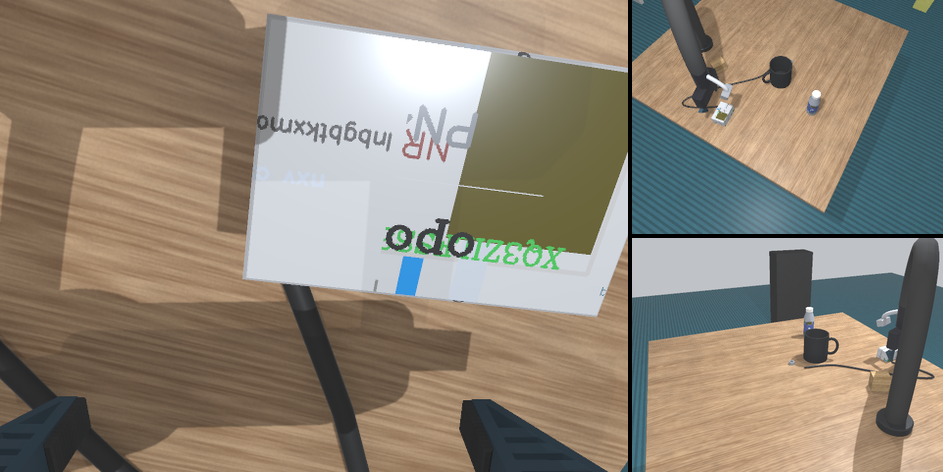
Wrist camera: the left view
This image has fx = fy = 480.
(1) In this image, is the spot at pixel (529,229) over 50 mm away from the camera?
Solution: Yes.
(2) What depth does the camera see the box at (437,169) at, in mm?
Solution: The distance between the lens and the box at (437,169) is 90 mm.
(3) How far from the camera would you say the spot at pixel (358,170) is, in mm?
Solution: From the lens, the spot at pixel (358,170) is about 90 mm away.
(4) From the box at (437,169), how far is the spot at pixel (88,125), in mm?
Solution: Between the box at (437,169) and the spot at pixel (88,125), the distance is 86 mm.
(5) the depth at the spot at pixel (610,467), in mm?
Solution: The spot at pixel (610,467) is at a depth of 167 mm.
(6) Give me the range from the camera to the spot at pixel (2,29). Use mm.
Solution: The distance from the camera to the spot at pixel (2,29) is 113 mm.
